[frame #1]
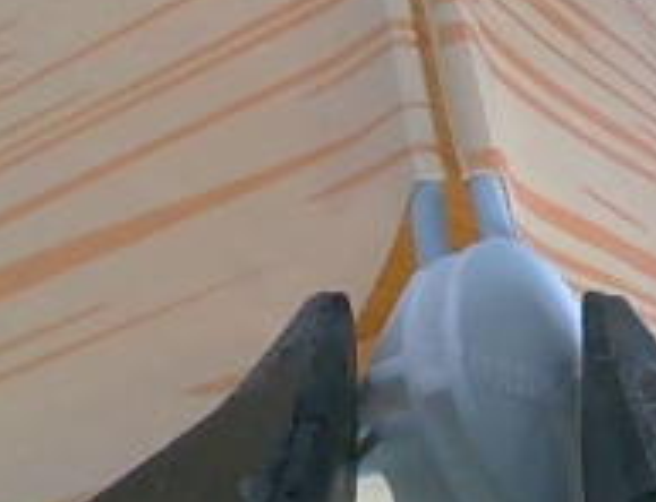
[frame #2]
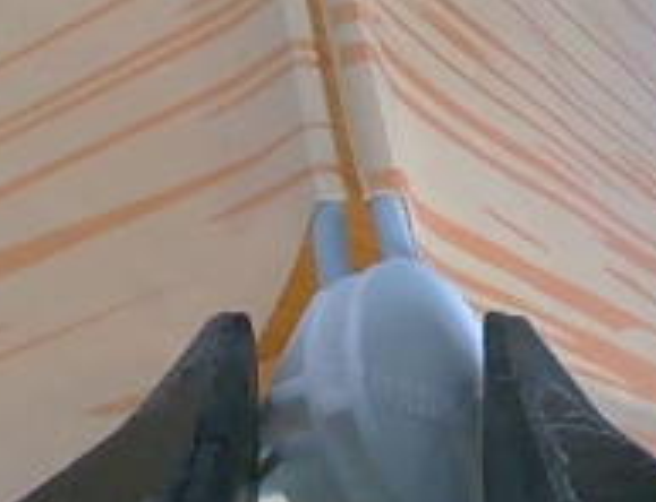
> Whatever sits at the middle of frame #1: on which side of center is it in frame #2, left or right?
left
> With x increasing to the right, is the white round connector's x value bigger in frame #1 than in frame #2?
yes
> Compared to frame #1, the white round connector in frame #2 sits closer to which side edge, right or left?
left
